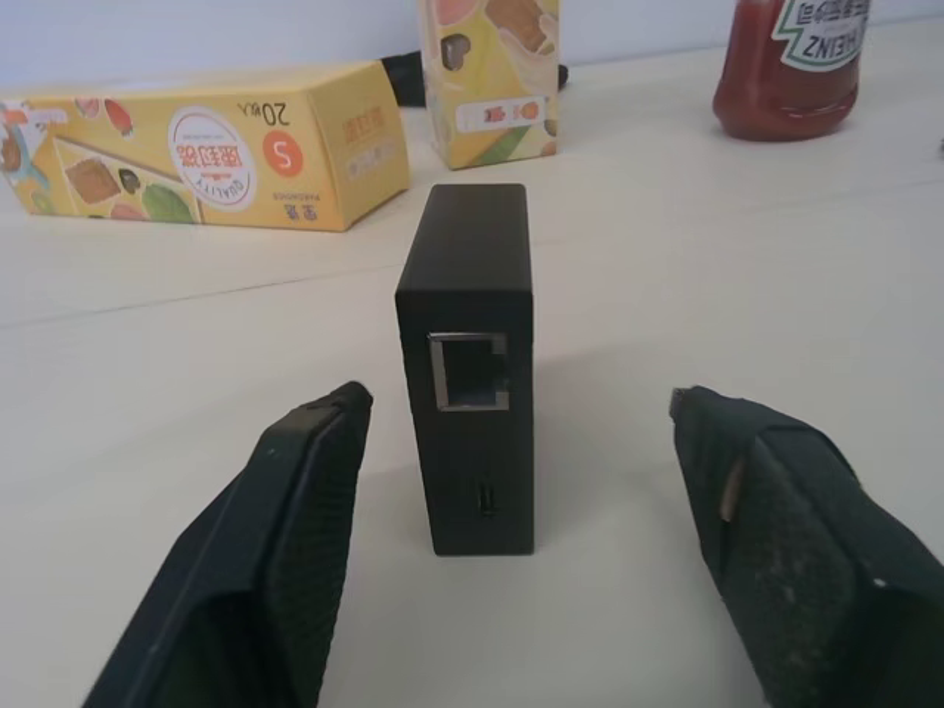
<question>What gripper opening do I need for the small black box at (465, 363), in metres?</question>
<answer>0.019 m</answer>
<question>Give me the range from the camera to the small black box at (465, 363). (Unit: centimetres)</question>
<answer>8.8 cm</answer>
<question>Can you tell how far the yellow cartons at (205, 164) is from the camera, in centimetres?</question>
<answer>27.2 cm</answer>
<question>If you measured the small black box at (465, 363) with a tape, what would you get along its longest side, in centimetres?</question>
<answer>7.8 cm</answer>
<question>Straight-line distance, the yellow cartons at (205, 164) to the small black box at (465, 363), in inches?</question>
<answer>9.5 in</answer>
